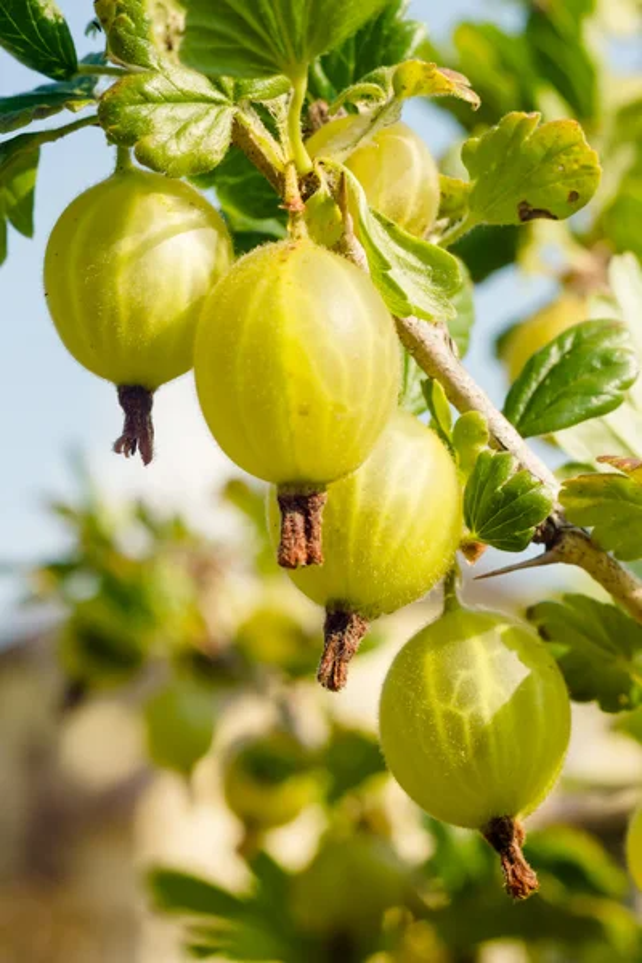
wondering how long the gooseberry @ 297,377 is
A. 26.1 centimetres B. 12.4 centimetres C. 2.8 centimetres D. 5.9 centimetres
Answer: C
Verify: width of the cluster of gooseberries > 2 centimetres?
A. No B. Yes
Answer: B
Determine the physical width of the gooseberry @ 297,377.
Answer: 1.7 centimetres
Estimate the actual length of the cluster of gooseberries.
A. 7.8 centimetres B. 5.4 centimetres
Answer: A
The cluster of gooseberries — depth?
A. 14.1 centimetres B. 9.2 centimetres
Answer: A
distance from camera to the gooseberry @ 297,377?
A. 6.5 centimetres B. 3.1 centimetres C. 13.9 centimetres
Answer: C
